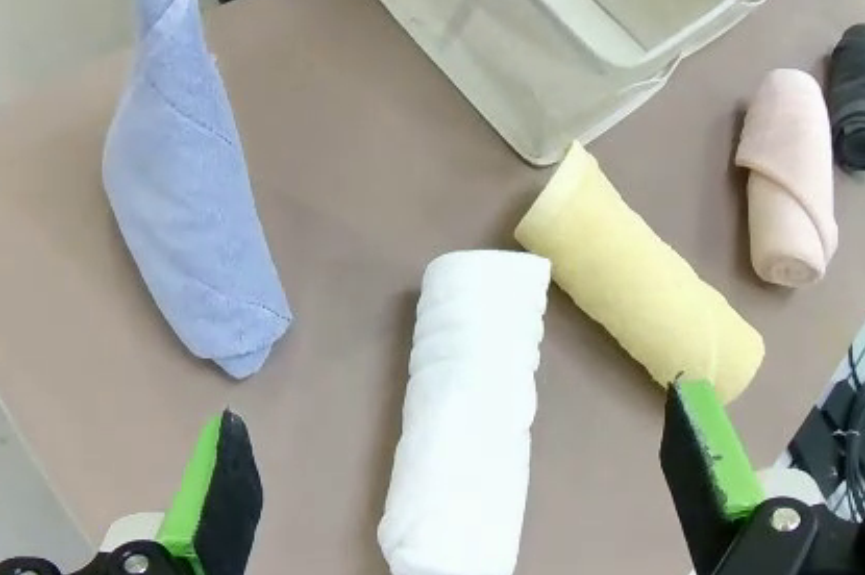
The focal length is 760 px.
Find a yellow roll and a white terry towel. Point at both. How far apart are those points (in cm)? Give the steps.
Yellow roll: at (624, 276), depth ~ 51.6 cm
White terry towel: at (449, 534), depth ~ 40.4 cm
Difference in the image plane ~ 19.3 cm
Depth difference = 51.6 - 40.4 = 11.2 cm
Total distance = sqrt(difference in the image plane**2 + depth difference**2) = sqrt(19.3**2 + 11.2**2) = 22.3 cm
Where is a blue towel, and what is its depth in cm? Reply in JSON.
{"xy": [176, 169], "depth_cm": 42.1}
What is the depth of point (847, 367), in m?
0.80
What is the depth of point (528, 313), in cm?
48.0
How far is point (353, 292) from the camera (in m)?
0.53
